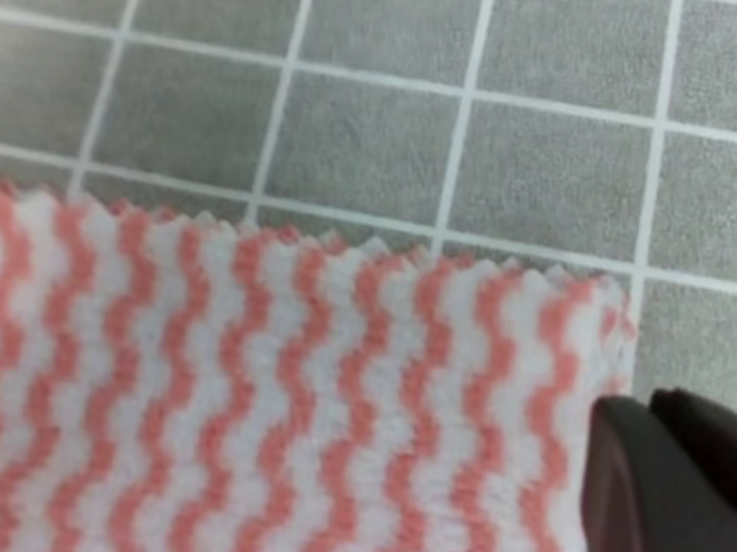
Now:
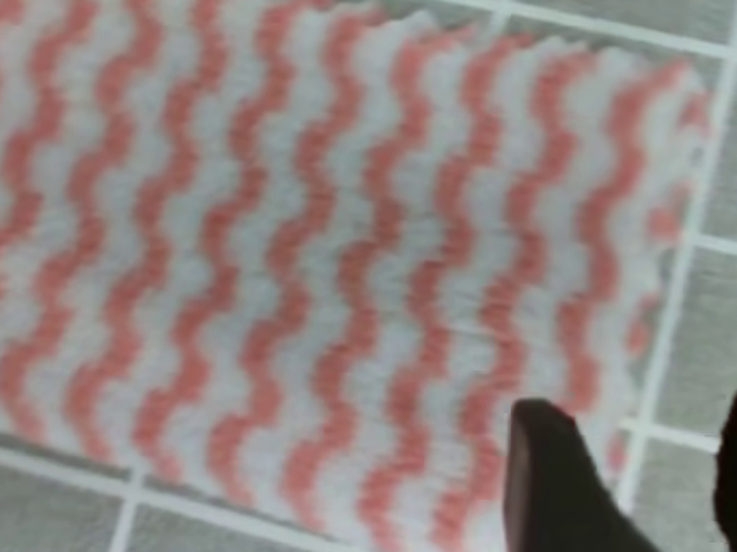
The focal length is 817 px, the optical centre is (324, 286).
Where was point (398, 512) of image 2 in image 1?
out of view
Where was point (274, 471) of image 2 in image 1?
out of view
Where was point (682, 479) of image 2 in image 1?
out of view
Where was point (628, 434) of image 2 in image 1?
out of view
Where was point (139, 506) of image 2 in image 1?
out of view
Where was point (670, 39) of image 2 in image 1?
[583, 256]
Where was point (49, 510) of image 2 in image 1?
out of view
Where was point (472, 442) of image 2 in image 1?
out of view
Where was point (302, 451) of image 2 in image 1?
out of view
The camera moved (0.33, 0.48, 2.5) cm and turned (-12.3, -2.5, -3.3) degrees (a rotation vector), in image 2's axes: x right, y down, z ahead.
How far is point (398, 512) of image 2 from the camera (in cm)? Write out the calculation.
Match in image 1: out of view, so can't triangulate
Depth: about 17.1 cm
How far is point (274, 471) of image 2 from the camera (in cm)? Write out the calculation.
Match in image 1: out of view, so can't triangulate
Depth: about 17.4 cm
